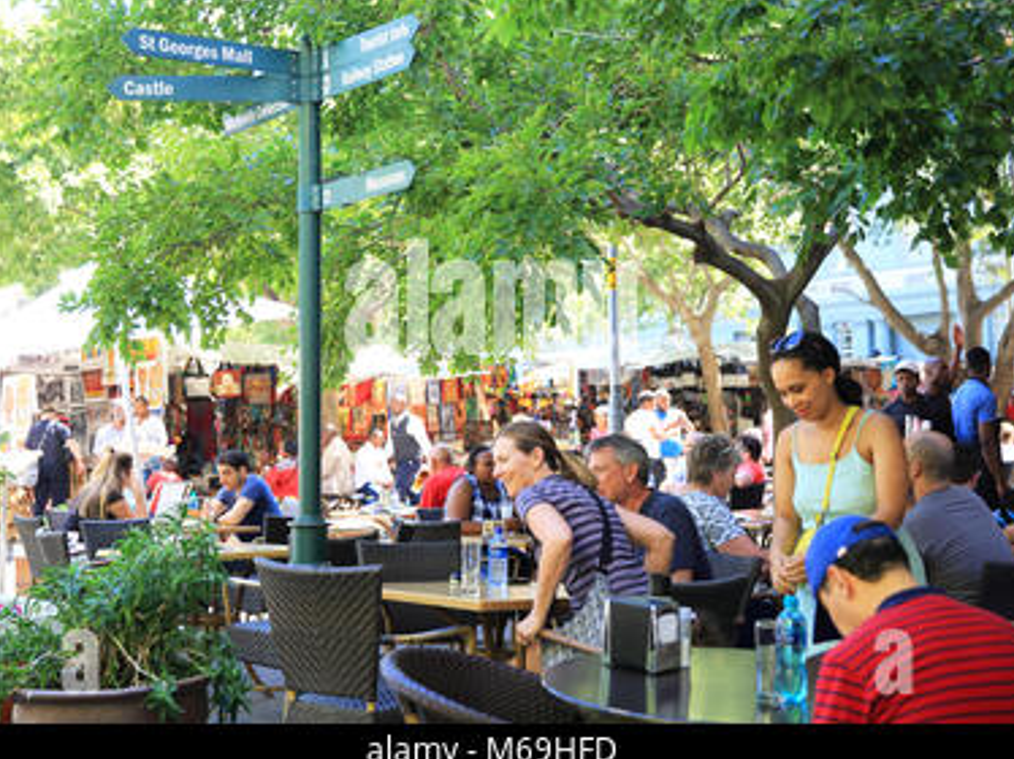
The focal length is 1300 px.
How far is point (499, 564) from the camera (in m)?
6.961
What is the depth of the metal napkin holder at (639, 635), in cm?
401.2
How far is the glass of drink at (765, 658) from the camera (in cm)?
380.7
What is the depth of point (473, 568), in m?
7.035
